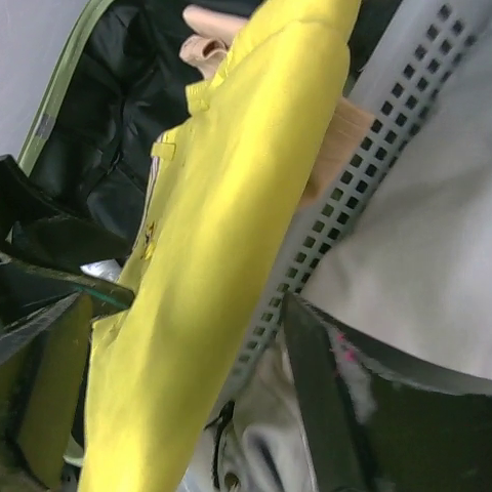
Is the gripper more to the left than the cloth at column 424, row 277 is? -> Yes.
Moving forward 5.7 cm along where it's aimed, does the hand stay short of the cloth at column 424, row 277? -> No.
